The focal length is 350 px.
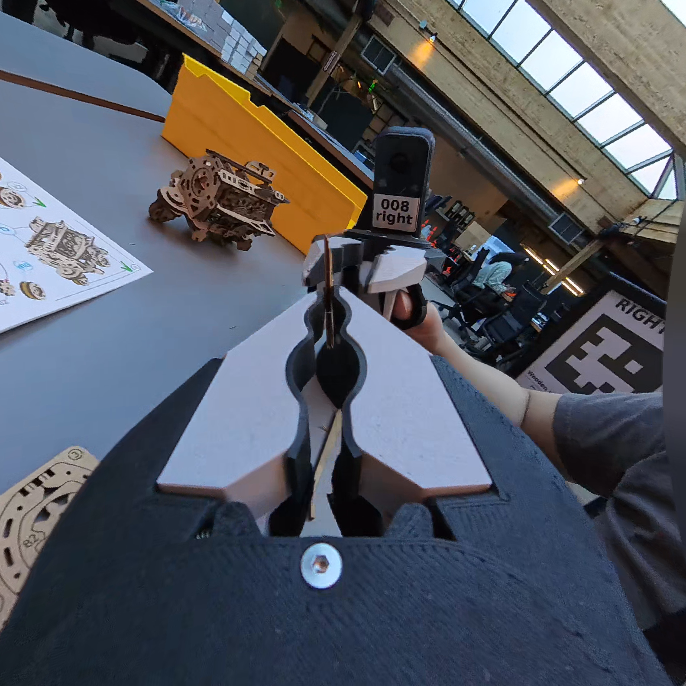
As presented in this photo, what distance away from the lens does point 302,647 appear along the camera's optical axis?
45 mm

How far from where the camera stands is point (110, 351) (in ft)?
0.603

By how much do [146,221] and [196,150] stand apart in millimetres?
225

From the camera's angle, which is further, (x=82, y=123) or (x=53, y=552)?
(x=82, y=123)

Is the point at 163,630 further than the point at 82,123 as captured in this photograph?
No

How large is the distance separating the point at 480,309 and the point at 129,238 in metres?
4.390

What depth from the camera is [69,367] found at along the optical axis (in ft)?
0.537

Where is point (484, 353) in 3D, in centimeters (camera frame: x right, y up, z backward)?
(152.2, -8.3, -382.5)

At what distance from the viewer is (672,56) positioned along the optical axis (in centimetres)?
304.7

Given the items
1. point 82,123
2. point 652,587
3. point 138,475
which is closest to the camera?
point 138,475

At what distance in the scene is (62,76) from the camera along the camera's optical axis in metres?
0.376

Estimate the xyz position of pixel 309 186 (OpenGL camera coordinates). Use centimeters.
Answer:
(-4.5, 20.9, -44.6)

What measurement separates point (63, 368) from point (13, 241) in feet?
0.295

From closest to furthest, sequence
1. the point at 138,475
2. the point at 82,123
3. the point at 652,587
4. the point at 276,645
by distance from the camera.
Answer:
the point at 276,645 < the point at 138,475 < the point at 652,587 < the point at 82,123

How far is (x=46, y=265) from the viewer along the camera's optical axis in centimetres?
19.1

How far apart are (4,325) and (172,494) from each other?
0.497 ft

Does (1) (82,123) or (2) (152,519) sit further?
(1) (82,123)

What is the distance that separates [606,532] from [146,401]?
15.03 inches

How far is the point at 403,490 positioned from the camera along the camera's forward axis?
0.067 m

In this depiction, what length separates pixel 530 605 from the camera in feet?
0.162

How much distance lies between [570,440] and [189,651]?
45.3 cm

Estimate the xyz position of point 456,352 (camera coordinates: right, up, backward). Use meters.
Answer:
(0.123, -0.008, -0.385)

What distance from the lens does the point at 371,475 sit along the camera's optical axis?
0.235 ft
